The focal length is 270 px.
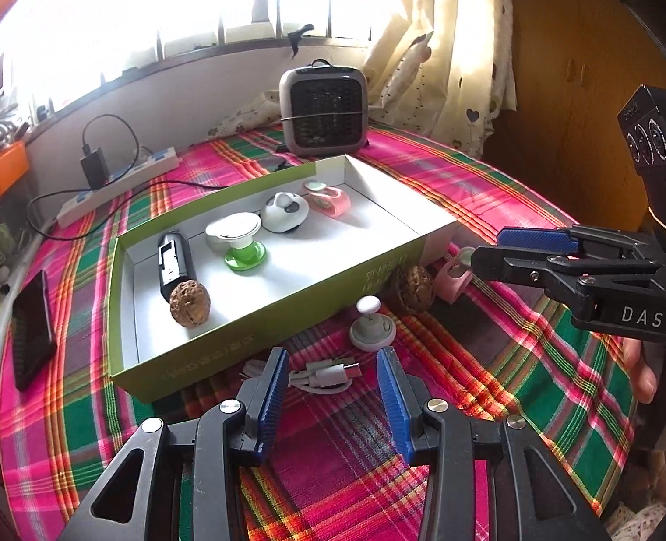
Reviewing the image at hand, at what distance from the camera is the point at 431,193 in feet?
0.941

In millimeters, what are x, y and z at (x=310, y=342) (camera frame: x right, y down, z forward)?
(-13, 42, 153)

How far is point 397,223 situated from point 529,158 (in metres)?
0.924

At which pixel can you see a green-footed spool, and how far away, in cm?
(243, 248), 18.9 cm

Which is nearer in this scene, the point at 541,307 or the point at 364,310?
the point at 364,310

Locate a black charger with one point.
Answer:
(93, 168)

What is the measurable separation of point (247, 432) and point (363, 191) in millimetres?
244

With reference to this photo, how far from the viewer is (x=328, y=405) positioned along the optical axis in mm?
125

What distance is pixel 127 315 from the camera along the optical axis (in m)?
0.146

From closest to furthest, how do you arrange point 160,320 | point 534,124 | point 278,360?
point 278,360
point 160,320
point 534,124

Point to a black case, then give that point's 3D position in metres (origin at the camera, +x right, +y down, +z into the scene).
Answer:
(175, 264), at (-0.112, -0.006, 0.169)

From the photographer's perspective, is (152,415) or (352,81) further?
(352,81)

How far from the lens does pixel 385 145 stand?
1.335ft

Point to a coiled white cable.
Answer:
(324,375)

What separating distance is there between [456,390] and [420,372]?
24 mm

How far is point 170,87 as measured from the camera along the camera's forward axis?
39.5 cm

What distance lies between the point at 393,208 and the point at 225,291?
0.161m

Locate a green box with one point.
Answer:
(262,314)

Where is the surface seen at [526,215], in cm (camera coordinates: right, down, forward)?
(23.9, -7.2, 26.7)

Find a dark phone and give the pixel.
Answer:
(33, 325)

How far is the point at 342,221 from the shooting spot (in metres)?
0.236

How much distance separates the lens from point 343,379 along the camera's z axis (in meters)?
0.124

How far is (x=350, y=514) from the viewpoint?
84 mm
